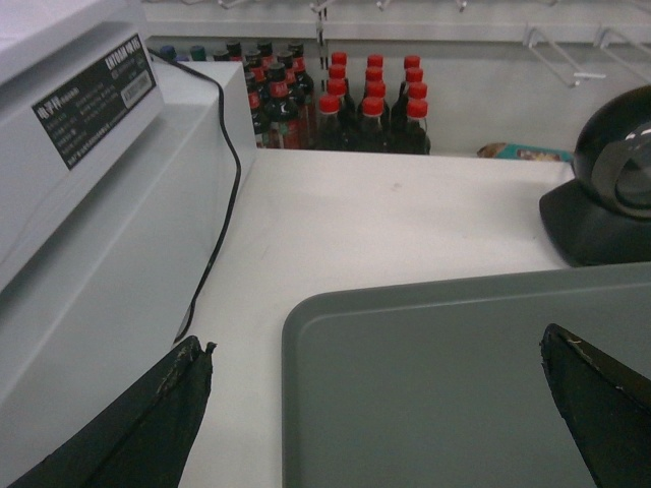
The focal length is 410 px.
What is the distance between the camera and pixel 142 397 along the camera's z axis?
0.248 feet

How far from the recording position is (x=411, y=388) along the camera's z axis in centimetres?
26.2

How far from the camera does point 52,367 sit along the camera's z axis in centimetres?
18.0

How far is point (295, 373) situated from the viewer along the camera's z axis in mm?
270

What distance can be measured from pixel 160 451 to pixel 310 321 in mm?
220

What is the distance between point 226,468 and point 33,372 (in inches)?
4.63

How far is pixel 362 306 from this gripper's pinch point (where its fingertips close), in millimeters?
204

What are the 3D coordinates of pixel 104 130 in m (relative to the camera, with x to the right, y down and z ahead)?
(-0.123, -0.065, 0.222)

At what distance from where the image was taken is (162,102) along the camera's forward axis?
0.280 meters

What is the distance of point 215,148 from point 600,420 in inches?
12.85

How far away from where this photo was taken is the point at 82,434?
2.67 inches

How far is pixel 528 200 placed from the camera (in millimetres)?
402

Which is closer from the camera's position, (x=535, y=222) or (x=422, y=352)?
(x=422, y=352)

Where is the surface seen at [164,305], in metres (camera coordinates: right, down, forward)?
(-0.114, 0.038, 0.279)

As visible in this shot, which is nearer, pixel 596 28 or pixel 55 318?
pixel 55 318

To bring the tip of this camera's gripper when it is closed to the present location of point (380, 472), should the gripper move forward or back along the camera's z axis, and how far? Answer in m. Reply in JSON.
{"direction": "forward", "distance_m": 0.126}

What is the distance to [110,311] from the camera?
0.716ft

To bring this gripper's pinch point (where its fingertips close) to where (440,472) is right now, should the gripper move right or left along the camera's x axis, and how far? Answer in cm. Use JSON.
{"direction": "right", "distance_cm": 5.3}

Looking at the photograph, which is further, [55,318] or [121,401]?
[55,318]

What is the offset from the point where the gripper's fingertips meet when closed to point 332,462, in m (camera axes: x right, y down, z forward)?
(-0.008, 0.098, 0.131)

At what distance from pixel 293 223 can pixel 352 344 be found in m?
0.148

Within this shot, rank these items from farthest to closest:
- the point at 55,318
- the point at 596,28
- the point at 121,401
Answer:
the point at 596,28, the point at 55,318, the point at 121,401

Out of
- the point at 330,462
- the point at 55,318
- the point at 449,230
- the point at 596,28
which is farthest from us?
the point at 596,28

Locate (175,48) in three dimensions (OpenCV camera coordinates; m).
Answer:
(-0.341, -0.444, 0.895)

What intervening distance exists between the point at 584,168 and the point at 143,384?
1.077 feet

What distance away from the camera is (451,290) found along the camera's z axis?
30.7 centimetres

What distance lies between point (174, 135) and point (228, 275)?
0.119 metres
